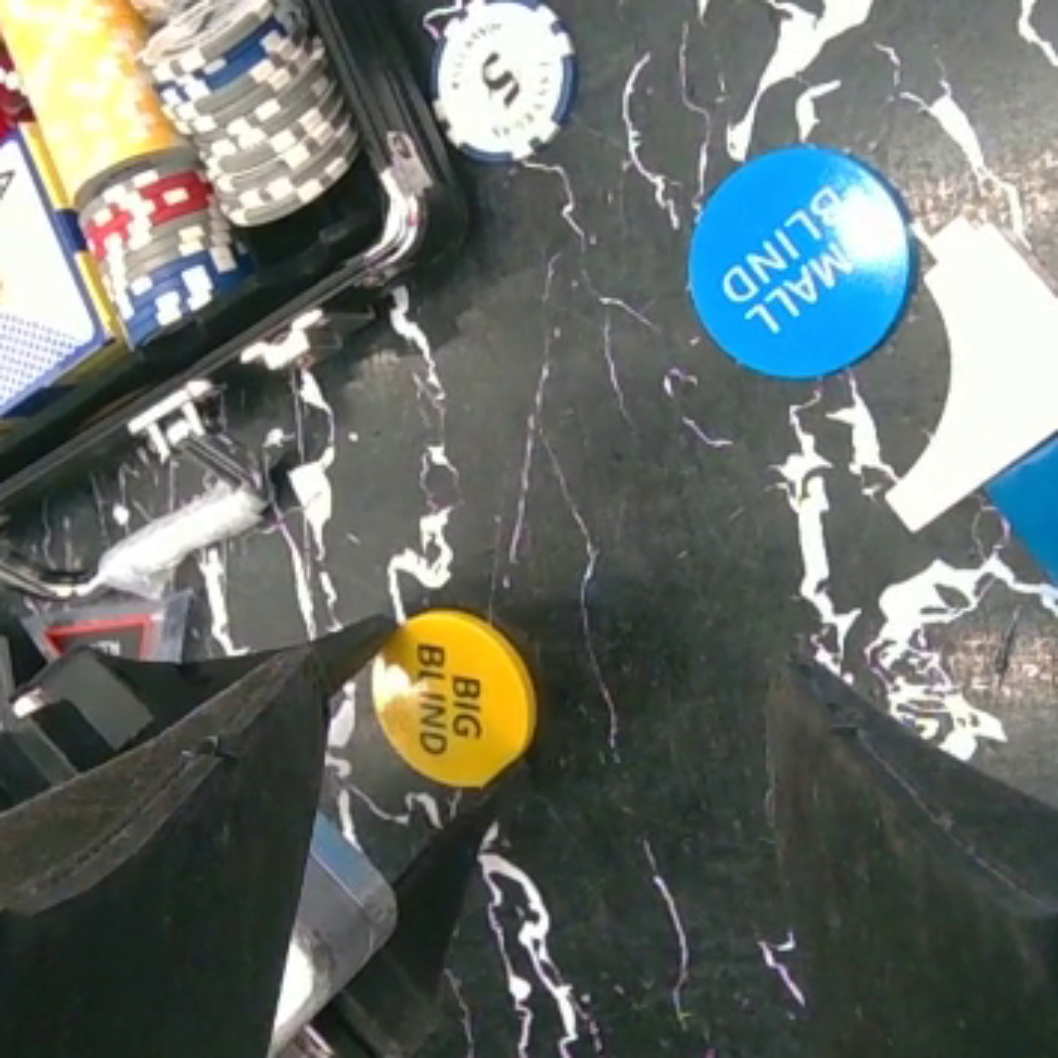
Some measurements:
Query: Does the yellow Big Blind button seen at column 454, row 698 or the blue button seen at column 800, row 245 sit farther from the camera?
Result: The yellow Big Blind button
Query: How wide is the blue button seen at column 800, row 245 from the gripper's point of view?
Result: Roughly 5.0 centimetres
Query: Work out how far the blue button seen at column 800, row 245 is from the yellow Big Blind button seen at column 454, row 698.
Result: Roughly 15.0 centimetres
Query: Would a ruler show the yellow Big Blind button seen at column 454, row 698 as wider than 10 centimetres?
Result: No
